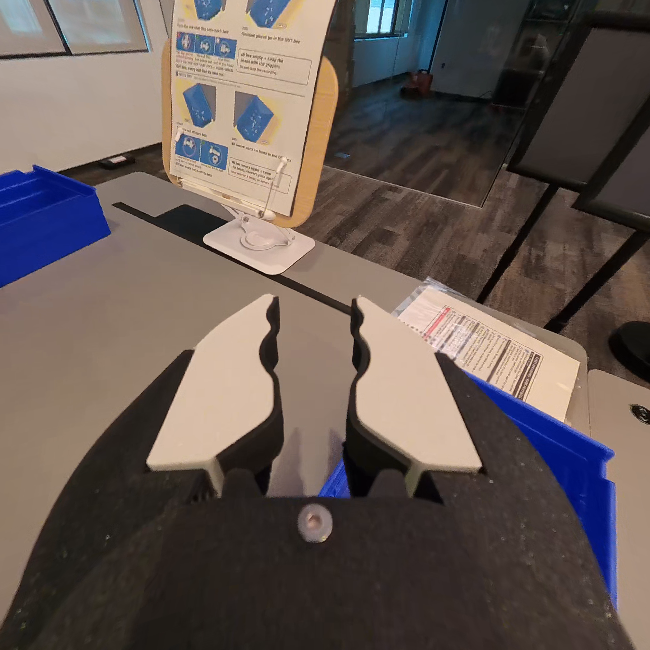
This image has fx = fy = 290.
If I'm looking through this camera, how far away is the point at (365, 216)? -> 7.5 ft.
Guess how far the point at (635, 285) is from the lens. -> 6.2 ft.
Camera distance of the point at (163, 432)? -> 0.2 ft.
As seen in the photo, which lies farther from the camera: the point at (505, 186) or the point at (17, 332)? -> The point at (505, 186).
Which one is closer up, the point at (628, 214) or the point at (130, 130)? -> The point at (628, 214).
